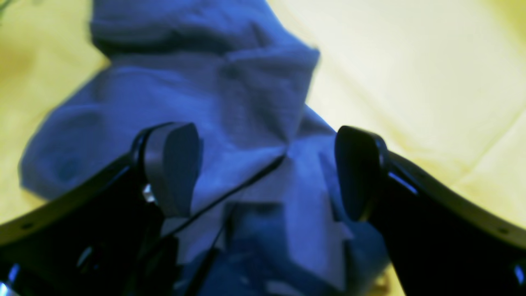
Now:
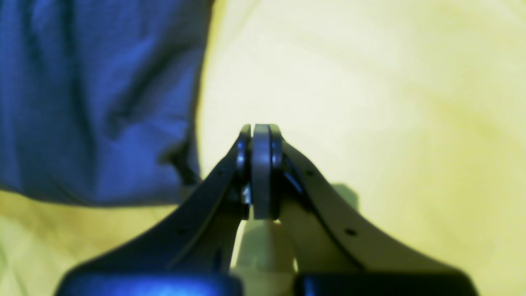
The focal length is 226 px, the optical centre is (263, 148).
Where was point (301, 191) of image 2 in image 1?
on the gripper
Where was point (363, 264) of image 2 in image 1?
on the gripper
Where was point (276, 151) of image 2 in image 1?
moved
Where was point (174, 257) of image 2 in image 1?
on the gripper
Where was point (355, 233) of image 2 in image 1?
on the gripper
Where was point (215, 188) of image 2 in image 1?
on the gripper
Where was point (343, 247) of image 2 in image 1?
on the gripper
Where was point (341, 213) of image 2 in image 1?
on the gripper
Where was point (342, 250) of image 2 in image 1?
on the gripper
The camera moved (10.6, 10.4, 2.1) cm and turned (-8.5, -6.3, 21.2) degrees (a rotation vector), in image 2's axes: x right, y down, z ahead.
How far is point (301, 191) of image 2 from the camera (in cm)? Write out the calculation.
Match in image 1: it moves with the camera, so can't triangulate
Depth ~ 7.8 cm
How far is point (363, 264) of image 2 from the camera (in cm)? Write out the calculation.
Match in image 1: it moves with the camera, so can't triangulate
Depth ~ 4.7 cm
